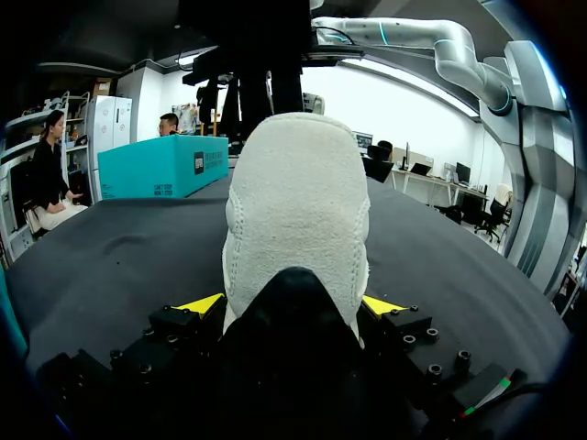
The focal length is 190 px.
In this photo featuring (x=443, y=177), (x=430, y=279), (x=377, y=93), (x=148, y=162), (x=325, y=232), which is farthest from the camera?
(x=443, y=177)

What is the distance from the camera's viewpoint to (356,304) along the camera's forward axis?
7.5 centimetres

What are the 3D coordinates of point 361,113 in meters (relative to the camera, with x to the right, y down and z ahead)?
(1.177, -1.880, 2.729)

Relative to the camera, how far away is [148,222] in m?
0.248

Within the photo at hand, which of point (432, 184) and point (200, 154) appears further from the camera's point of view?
point (432, 184)

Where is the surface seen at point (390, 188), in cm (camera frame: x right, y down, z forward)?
(38.2, -14.1, 67.7)

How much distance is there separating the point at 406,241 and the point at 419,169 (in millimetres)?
3283

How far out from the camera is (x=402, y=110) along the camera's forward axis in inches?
104.30

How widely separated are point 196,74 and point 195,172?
35.4 cm

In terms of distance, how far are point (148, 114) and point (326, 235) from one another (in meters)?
3.891

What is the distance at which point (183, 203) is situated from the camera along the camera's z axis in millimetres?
340

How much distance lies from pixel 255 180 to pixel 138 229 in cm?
26.3

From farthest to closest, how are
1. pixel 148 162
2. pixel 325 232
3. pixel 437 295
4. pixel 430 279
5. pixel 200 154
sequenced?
pixel 200 154
pixel 148 162
pixel 430 279
pixel 437 295
pixel 325 232

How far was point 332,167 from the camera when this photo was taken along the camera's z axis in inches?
2.83

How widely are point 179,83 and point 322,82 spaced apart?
2.604 m

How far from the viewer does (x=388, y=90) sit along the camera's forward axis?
251.0cm

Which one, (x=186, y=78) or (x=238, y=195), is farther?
(x=186, y=78)

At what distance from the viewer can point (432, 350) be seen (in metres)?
0.042

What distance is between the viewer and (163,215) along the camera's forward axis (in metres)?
0.277

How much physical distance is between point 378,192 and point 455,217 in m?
3.354

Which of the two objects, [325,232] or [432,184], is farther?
[432,184]

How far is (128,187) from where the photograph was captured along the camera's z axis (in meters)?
0.337

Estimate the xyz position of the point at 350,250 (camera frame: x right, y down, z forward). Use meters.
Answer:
(0.022, 0.010, 0.071)
